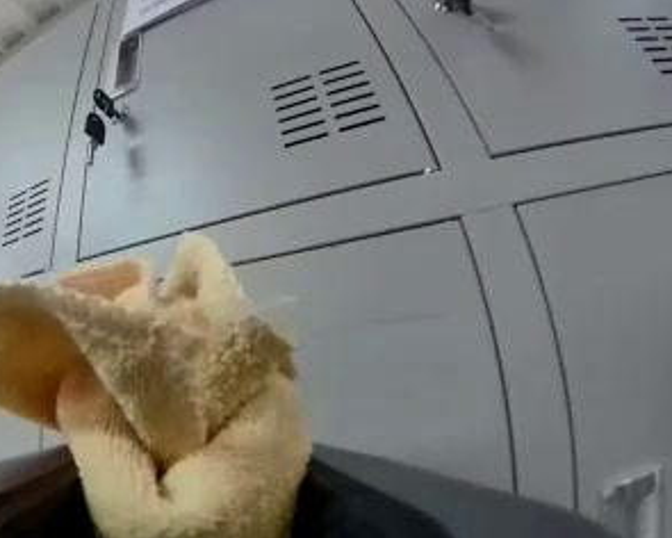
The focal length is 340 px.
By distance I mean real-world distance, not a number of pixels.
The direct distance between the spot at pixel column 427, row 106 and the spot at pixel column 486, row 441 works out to 18.8 cm.
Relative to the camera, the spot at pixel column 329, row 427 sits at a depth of 16.7 cm.
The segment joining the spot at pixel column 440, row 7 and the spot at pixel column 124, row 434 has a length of 32.8 cm.
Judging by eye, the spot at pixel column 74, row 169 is 23.7 cm from the camera.
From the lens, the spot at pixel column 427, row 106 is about 21.7 cm away.
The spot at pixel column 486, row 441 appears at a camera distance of 16.0 cm.
